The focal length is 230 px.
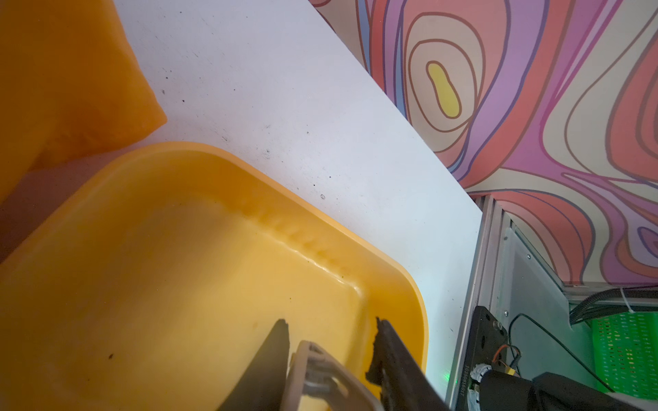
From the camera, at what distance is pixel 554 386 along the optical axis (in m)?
0.215

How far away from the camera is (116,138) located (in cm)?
14.3

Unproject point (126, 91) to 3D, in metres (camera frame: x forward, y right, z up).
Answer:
(0.118, -0.105, 0.053)

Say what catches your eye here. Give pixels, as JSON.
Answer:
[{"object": "beige clothespin", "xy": [320, 370]}]

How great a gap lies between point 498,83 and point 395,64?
152mm

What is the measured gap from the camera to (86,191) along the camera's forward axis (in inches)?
4.33

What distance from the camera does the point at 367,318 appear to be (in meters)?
0.231

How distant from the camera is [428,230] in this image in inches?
12.92

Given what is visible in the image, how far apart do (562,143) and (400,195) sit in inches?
9.70

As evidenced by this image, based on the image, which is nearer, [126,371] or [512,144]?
[126,371]

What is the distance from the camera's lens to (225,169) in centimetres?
16.3

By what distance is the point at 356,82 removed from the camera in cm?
33.4

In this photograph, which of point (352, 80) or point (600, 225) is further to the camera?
point (600, 225)

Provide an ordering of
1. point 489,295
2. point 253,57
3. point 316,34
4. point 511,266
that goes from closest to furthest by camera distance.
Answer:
point 253,57 → point 316,34 → point 489,295 → point 511,266

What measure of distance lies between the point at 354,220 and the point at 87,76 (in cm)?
22.6

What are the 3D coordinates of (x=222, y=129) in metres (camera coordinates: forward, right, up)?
(0.217, -0.102, 0.064)

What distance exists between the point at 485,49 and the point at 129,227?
426 mm

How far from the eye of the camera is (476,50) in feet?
1.019
